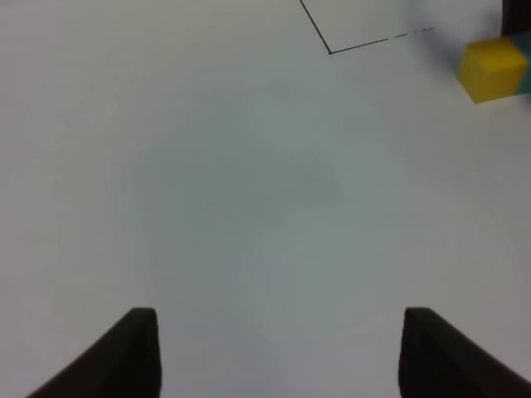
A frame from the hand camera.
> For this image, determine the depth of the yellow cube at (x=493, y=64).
Around 459 mm
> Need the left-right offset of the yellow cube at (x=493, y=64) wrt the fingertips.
Right 200 mm
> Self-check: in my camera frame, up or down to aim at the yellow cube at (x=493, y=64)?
Up
